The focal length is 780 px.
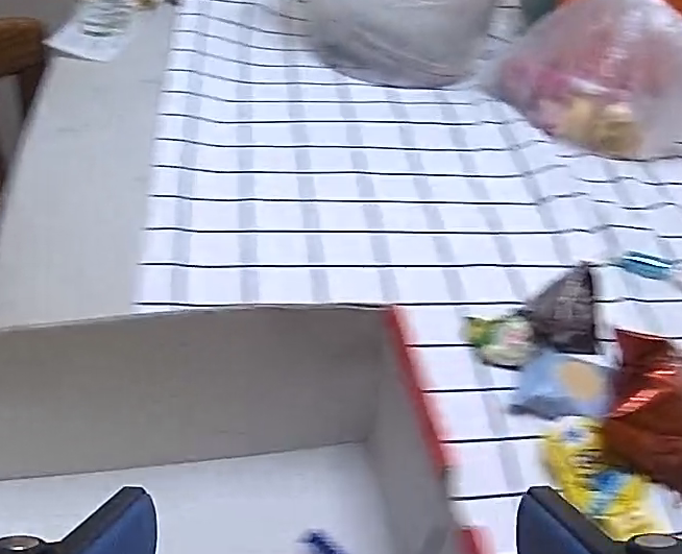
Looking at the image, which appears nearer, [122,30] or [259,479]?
[259,479]

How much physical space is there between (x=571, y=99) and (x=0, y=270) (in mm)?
508

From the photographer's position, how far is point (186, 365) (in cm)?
36.5

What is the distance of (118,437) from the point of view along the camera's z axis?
387mm

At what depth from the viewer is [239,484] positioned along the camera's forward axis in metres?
0.405

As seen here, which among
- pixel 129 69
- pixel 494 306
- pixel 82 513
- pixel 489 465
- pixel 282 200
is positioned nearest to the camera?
pixel 82 513

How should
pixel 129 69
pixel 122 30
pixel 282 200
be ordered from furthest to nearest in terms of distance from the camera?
pixel 122 30
pixel 129 69
pixel 282 200

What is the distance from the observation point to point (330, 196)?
1.993 ft

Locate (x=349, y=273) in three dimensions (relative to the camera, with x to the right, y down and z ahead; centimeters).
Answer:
(0.6, -0.2, 54.3)

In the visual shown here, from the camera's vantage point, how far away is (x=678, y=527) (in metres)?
0.406

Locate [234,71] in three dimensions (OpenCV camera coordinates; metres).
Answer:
(-0.105, -0.203, 0.748)

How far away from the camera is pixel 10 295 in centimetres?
49.9

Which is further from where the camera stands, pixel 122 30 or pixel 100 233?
pixel 122 30

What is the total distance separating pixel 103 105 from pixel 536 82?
1.316 ft

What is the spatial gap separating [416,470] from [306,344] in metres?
0.080

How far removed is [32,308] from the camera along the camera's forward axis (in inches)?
19.36

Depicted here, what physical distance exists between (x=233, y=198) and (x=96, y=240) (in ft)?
0.364

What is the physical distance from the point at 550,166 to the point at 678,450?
0.312 m

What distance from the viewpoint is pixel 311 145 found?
2.165 feet

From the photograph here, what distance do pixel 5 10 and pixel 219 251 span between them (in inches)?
27.76

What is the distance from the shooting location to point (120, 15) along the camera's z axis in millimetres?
824

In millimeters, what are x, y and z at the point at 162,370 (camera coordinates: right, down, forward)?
(-85, 44, 365)
